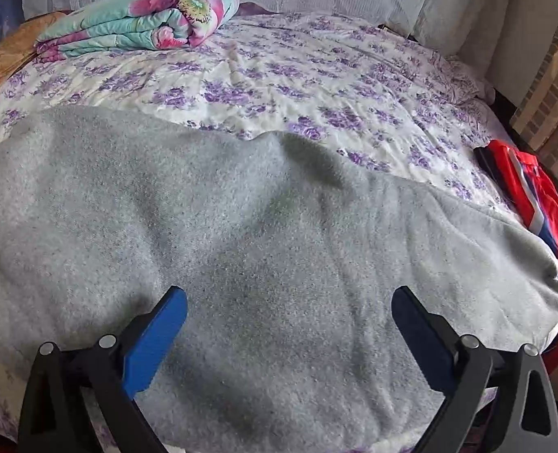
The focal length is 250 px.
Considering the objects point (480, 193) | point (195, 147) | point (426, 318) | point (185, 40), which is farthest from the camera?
point (185, 40)

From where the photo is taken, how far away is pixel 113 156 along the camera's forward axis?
4.72 inches

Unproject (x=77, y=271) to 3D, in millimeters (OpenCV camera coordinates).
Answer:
(-110, 25, 103)

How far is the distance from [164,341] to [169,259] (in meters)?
0.052

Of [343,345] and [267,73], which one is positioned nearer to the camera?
[343,345]

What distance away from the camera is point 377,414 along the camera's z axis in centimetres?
9.9

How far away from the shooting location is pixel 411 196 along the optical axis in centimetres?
18.9

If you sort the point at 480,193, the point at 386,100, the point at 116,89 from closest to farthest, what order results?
the point at 116,89
the point at 480,193
the point at 386,100

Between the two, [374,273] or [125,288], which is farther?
[374,273]

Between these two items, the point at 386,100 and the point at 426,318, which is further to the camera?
the point at 386,100

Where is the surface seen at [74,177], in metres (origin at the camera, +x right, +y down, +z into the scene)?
(-0.118, -0.027, 0.107)

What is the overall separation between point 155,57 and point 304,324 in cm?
42.5

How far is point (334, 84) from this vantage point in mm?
391

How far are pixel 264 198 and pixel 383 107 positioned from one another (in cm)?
34.9

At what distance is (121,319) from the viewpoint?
102 millimetres

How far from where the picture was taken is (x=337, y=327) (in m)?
0.129

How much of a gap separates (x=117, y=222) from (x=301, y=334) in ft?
0.382

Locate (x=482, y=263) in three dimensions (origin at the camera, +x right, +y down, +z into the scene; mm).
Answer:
(189, 36, 175)

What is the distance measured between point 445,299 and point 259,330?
0.135 m

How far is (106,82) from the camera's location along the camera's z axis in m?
0.241

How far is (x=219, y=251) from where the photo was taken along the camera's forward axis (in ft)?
0.456

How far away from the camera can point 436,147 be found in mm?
348

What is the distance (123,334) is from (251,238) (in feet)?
0.298
